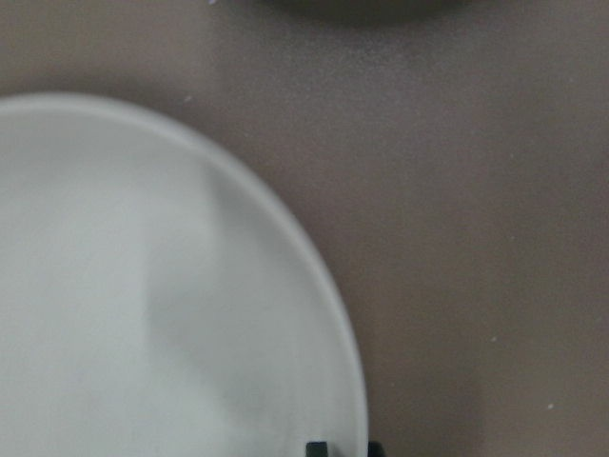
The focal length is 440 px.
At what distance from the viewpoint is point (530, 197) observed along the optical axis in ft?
0.50

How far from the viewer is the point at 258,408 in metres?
0.17

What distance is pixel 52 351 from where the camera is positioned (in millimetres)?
172

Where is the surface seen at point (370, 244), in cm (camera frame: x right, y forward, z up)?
(2.4, 16.0, -0.6)

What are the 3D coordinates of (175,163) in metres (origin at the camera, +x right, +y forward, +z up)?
(-0.046, 0.157, 0.023)

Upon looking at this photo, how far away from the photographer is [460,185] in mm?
156

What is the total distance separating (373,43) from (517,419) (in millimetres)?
144

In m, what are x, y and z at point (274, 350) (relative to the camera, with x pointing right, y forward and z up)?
(-0.012, 0.163, -0.046)

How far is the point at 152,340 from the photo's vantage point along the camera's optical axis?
0.17 m

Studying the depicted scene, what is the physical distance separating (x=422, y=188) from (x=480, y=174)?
20 mm

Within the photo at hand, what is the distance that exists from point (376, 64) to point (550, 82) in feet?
0.20

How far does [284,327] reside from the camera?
0.16m

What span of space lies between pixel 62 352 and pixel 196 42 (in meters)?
0.13

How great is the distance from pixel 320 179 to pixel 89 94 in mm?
94

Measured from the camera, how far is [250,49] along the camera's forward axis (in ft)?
0.53

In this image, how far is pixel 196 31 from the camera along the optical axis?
0.16 metres

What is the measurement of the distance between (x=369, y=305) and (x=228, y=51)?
0.11 meters

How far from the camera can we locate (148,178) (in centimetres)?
16.0
